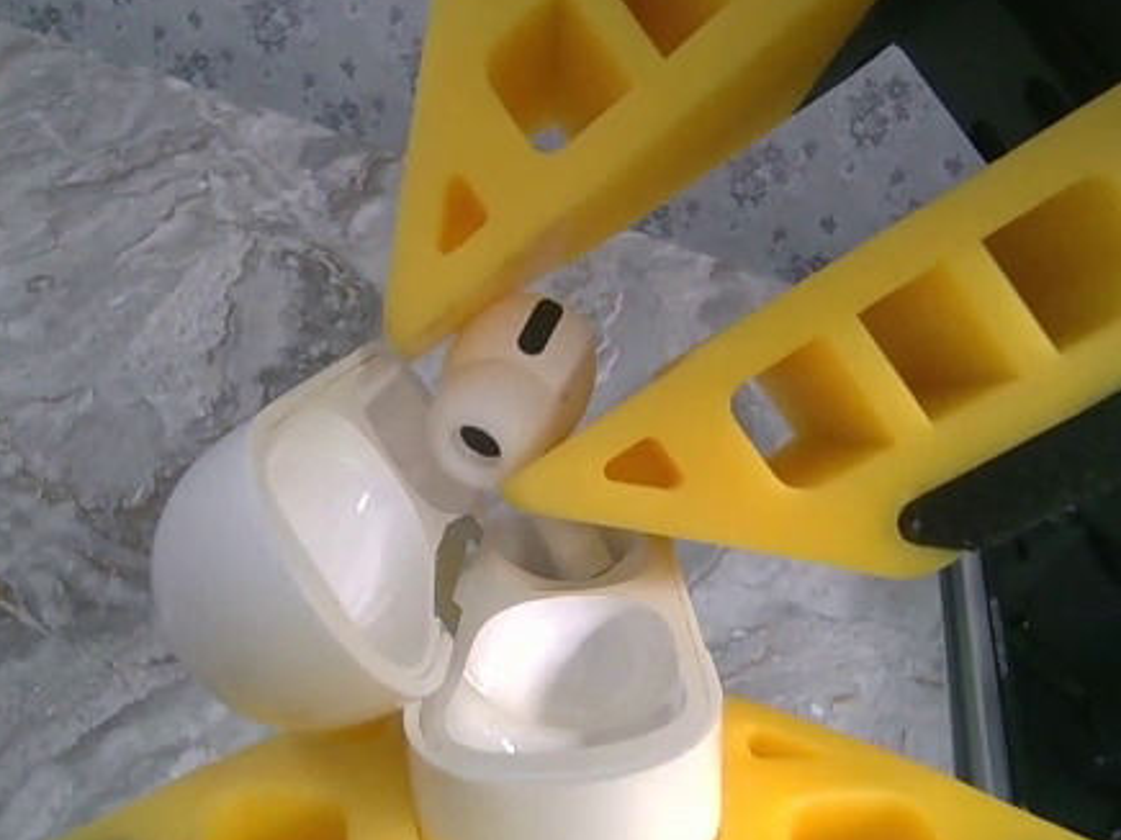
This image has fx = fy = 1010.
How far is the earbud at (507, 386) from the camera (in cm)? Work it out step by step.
Real size ~ 1.7 cm
Edges: (430, 444), (589, 327)
Apparent size = sqrt((589 - 430)**2 + (444 - 327)**2) = 197 px
Depth = focal length * real size / apparent size = 1010 * 1.7 / 197 = 8.7 cm
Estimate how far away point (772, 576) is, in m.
0.435
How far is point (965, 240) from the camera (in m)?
0.070
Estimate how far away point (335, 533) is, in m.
0.072
